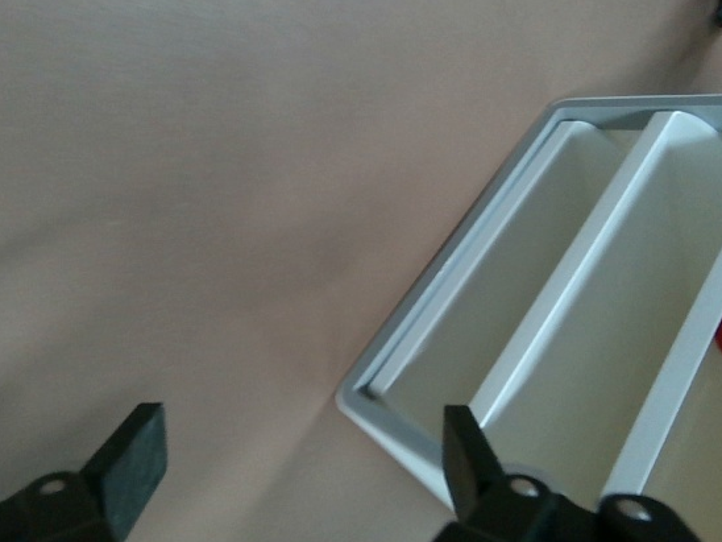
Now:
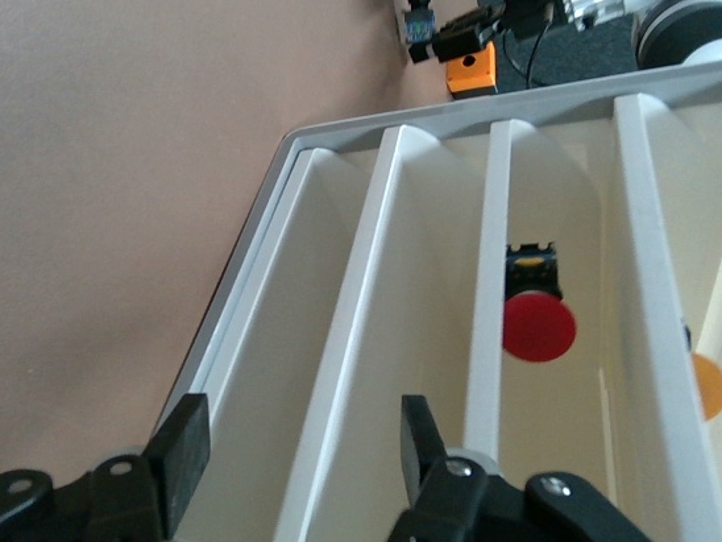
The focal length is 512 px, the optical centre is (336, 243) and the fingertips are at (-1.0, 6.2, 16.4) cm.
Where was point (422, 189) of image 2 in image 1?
[682, 176]
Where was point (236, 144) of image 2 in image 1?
[501, 108]
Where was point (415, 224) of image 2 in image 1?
[664, 212]
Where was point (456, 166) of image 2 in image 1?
out of view
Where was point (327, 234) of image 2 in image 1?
[568, 203]
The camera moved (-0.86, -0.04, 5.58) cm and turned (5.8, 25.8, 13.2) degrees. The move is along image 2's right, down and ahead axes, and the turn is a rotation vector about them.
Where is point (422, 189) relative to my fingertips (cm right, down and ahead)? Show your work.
Same point in image 1: (682, 176)
Lens distortion: small, but the point shifts too little to triangulate reliably
Estimated depth ≈ 35.7 cm
Right of the camera = (x - centre x) * depth / focal length = (422 - 336) * 35.7 / 512 = 6.0 cm
Down from the camera = (y - centre y) * depth / focal length = (189 - 243) * 35.7 / 512 = -3.8 cm
From the fingertips = (right, down, depth) - fingertips = (6.0, -3.8, 35.7) - (-1.0, 6.2, 16.4) = (7.0, -10.0, 19.3) cm
Between the fingers? no
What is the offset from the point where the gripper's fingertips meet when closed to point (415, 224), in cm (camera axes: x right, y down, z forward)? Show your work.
Same point in image 1: (664, 212)
Lens distortion: small, but the point shifts too little to triangulate reliably
Estimated depth ≈ 35.9 cm
Right of the camera = (x - centre x) * depth / focal length = (415 - 336) * 35.9 / 512 = 5.5 cm
Down from the camera = (y - centre y) * depth / focal length = (224 - 243) * 35.9 / 512 = -1.3 cm
From the fingertips = (right, down, depth) - fingertips = (5.5, -1.3, 35.9) - (-1.0, 6.2, 16.4) = (6.5, -7.5, 19.5) cm
Between the fingers? no
